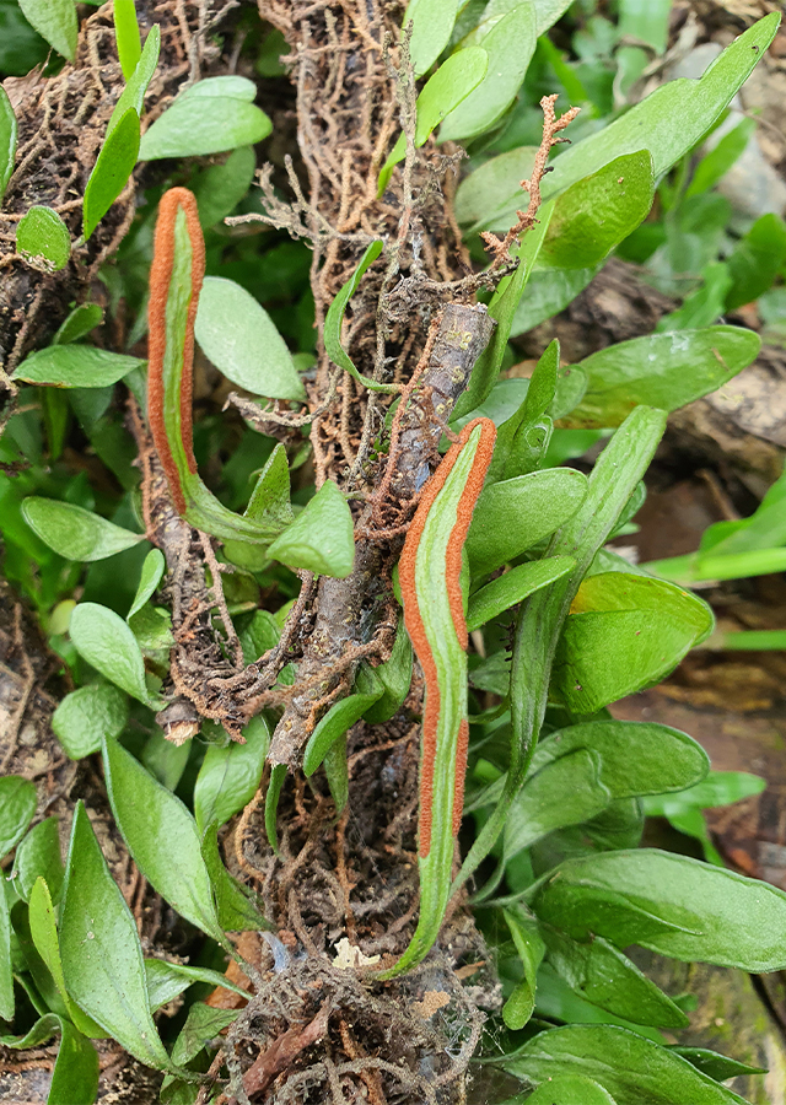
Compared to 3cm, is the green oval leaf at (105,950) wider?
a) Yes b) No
b) No
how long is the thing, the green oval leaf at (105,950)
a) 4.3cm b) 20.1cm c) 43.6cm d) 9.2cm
a) 4.3cm
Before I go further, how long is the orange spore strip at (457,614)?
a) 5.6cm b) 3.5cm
a) 5.6cm
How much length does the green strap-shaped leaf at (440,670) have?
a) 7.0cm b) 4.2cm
a) 7.0cm
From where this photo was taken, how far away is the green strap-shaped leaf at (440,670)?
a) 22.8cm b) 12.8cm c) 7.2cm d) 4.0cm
b) 12.8cm
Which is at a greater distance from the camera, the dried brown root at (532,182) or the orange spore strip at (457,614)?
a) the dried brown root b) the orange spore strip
a) the dried brown root
